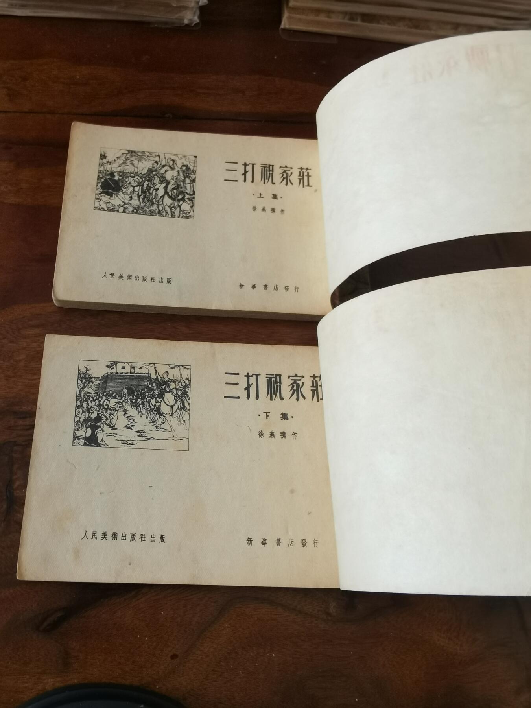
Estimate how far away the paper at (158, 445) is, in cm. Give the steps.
Endpoints: (29, 461), (327, 461)
Physical span ≈ 13.0 cm
Apparent span = 327 − 29 = 298 px
Focal length ≈ 550 px
Depth = focal length × physical span / apparent span = 550 × 13.0 / 298 = 24.0 cm
